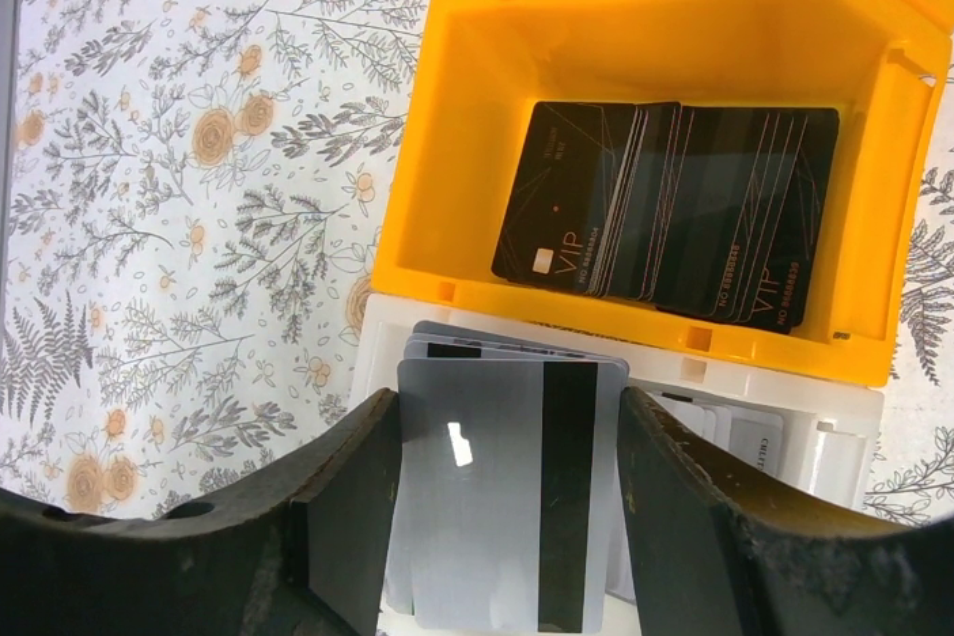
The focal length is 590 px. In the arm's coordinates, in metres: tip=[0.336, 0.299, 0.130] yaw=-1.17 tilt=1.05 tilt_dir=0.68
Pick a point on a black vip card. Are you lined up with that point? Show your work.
Black vip card: pixel (576, 140)
Spot straight below the gripper: (509, 402)
Gap right in the image ≈ -0.018 m (as if seen from straight overhead; perspective puts the point's pixel right of the landing spot)
Gap up in the image ≈ 0.117 m
Image right, in the arm's axes = (cos(yaw), sin(yaw)) = (cos(-1.17), sin(-1.17)) = (0.390, -0.921)
Image up, in the arm's axes = (-sin(yaw), cos(yaw)) = (0.921, 0.390)
Move = gap right · image right + gap up · image up = -0.018 · (0.390, -0.921) + 0.117 · (0.921, 0.390) = (0.101, 0.062) m
New position = tip + move = (0.336, 0.299) + (0.101, 0.062) = (0.437, 0.361) m
Distance to move = √(0.101² + 0.062²) = 0.119 m
Lined up (within 0.02 m)? 0.119 ≥ 0.02, so no
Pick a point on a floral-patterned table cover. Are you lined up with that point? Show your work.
Floral-patterned table cover: pixel (212, 106)
Spot straight below the gripper: (509, 402)
Gap right in the image ≈ -0.275 m
Gap up in the image ≈ 0.195 m
Image right, in the arm's axes = (cos(yaw), sin(yaw)) = (cos(-1.17), sin(-1.17)) = (0.390, -0.921)
Image up, in the arm's axes = (-sin(yaw), cos(yaw)) = (0.921, 0.390)
Move = gap right · image right + gap up · image up = -0.275 · (0.390, -0.921) + 0.195 · (0.921, 0.390) = (0.072, 0.329) m
New position = tip + move = (0.336, 0.299) + (0.072, 0.329) = (0.408, 0.628) m
Distance to move = √(0.072² + 0.329²) = 0.337 m
Lined up (within 0.02 m)? 0.337 ≥ 0.02, so no
